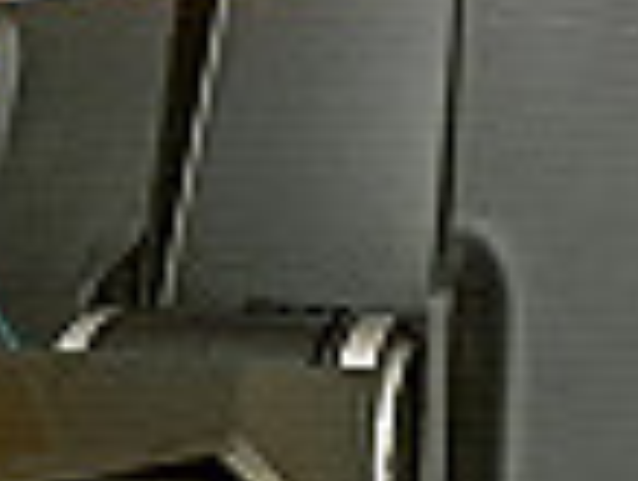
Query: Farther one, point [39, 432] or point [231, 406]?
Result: point [231, 406]
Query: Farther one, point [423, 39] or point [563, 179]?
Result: point [423, 39]
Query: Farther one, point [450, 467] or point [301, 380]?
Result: point [450, 467]
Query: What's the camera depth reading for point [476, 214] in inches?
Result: around 16.3 inches
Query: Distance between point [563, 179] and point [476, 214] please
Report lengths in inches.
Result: around 1.8 inches
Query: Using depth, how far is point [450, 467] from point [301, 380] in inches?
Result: around 4.8 inches
